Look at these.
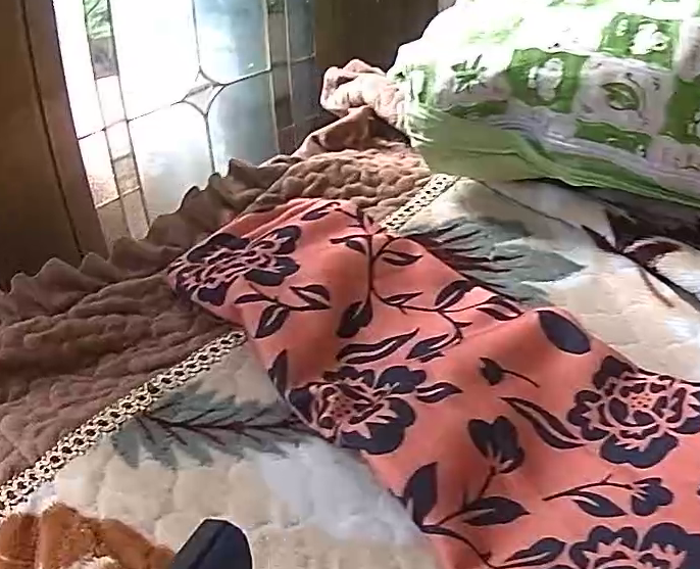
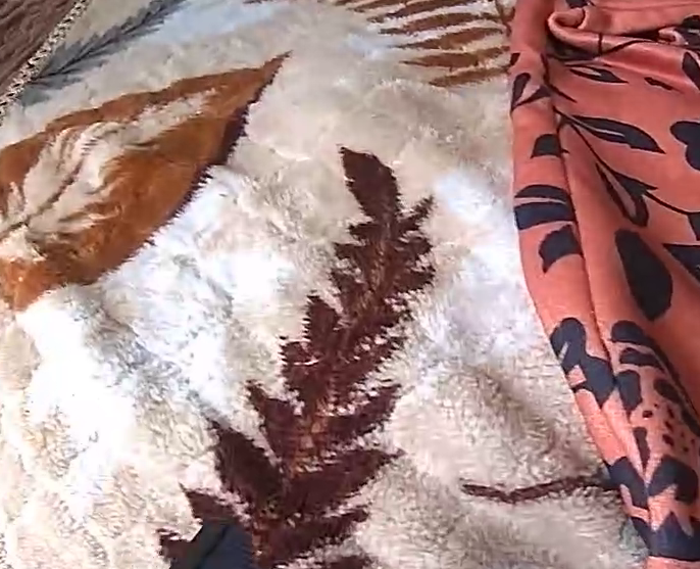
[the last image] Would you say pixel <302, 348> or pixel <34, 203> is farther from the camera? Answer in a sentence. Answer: Pixel <34, 203> is the farther one.
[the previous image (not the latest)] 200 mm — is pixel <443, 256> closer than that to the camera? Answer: no
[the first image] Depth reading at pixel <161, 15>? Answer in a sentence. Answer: It's roughly 688 mm from the lens.
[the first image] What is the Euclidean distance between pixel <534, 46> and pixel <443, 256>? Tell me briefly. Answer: Roughly 139 mm in a straight line.
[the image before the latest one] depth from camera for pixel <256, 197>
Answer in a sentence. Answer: I'd estimate 434 mm.
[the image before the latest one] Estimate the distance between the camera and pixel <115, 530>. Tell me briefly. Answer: Around 224 mm.
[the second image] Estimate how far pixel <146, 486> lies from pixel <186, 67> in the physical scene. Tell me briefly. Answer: roughly 189 mm
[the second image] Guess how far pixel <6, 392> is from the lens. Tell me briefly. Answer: Depth: 191 mm.
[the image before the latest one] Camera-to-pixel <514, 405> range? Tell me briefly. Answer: Around 256 mm.
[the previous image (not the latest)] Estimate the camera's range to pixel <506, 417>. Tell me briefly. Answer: 249 mm from the camera.
